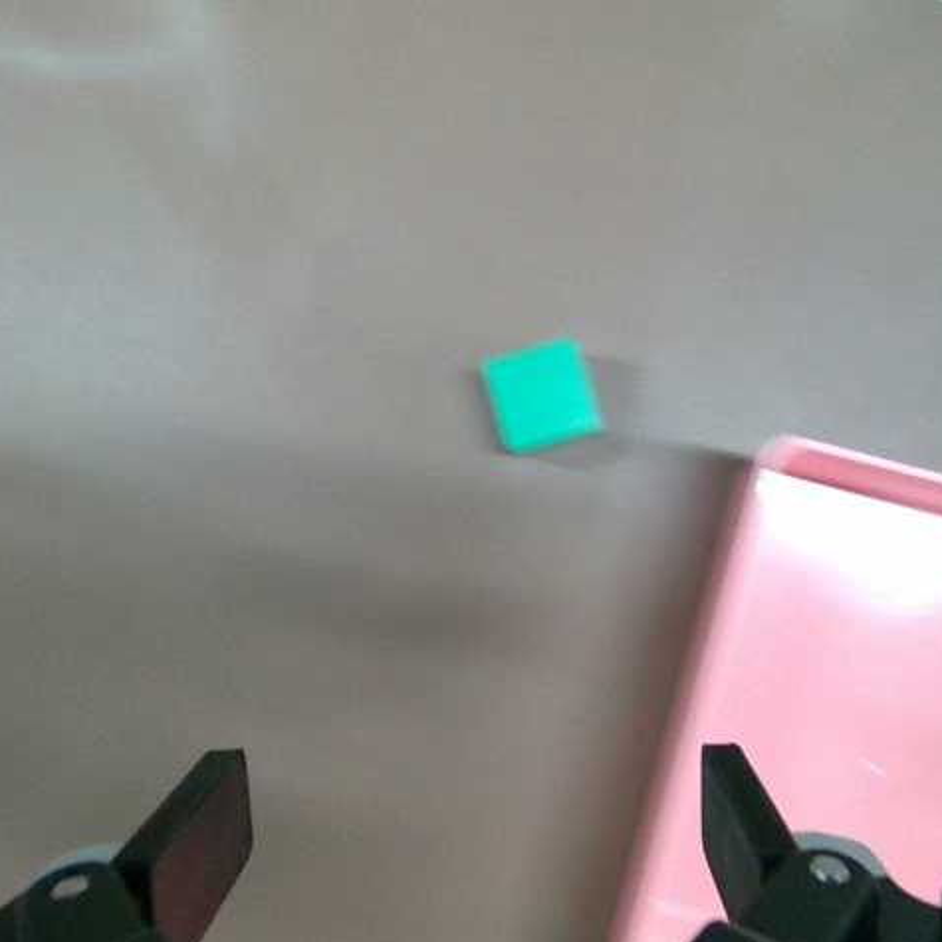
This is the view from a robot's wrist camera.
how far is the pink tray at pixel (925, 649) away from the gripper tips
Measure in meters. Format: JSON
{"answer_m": 0.345}
